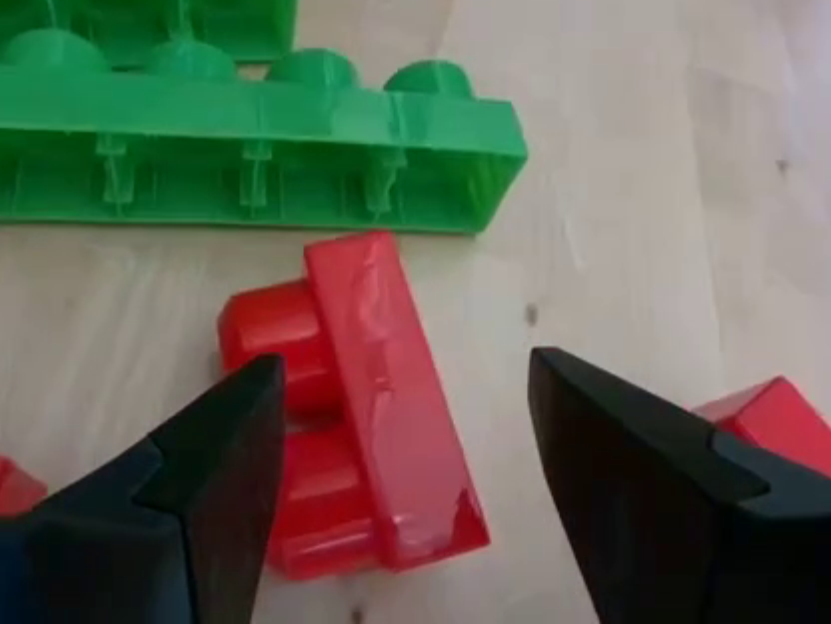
**Question:** Which direction, left or right, in the image should the green brick at (164, 145) be carried to place it onto the small red block at (768, 415)?
**Answer:** Right.

**Question:** From the viewpoint of someone looking back toward the camera, is the green brick at (164, 145) left of the small red block at (768, 415)?
**Answer:** No.

